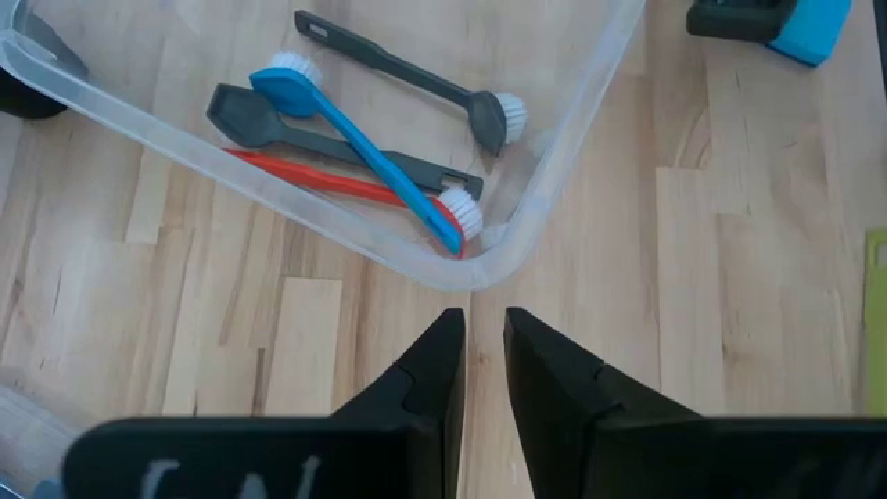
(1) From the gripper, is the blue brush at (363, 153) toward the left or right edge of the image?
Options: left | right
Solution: left
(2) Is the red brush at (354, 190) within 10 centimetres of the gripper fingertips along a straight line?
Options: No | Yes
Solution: No
